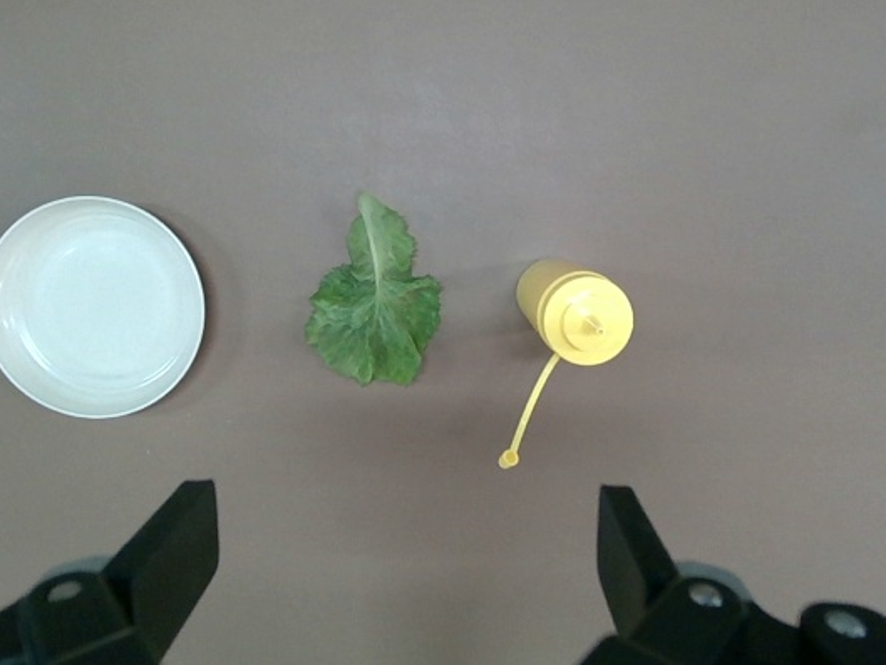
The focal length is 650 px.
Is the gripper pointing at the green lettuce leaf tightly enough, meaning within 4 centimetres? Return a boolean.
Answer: false
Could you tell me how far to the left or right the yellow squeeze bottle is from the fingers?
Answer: The side-to-side move that centers the gripper on the yellow squeeze bottle is 9.2 centimetres to the right.
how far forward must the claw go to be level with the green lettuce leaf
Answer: The forward distance from the fingertips along the approach axis to the green lettuce leaf is 41.9 centimetres.
